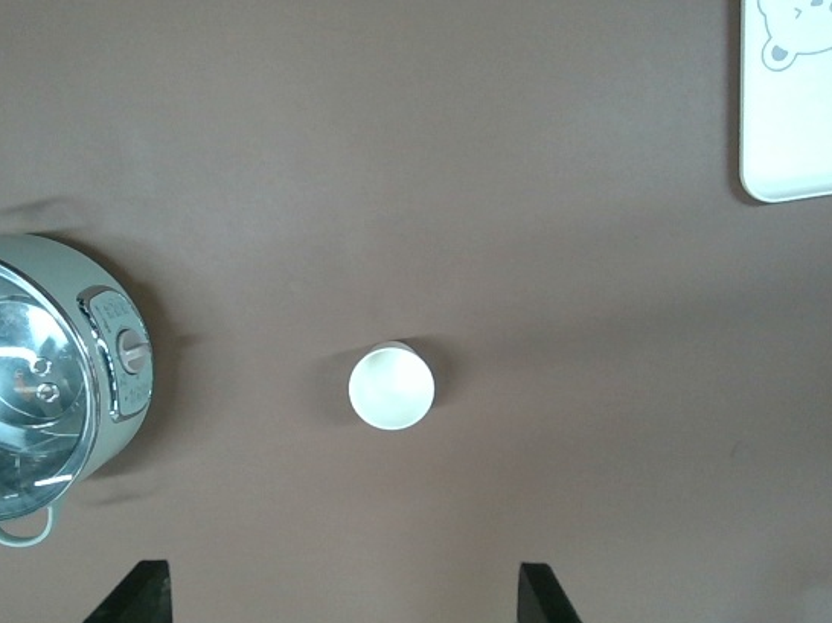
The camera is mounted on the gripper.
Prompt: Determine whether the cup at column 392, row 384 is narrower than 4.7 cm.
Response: No.

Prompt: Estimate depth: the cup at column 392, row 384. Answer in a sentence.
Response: In this image, the depth of the cup at column 392, row 384 is roughly 52.8 cm.

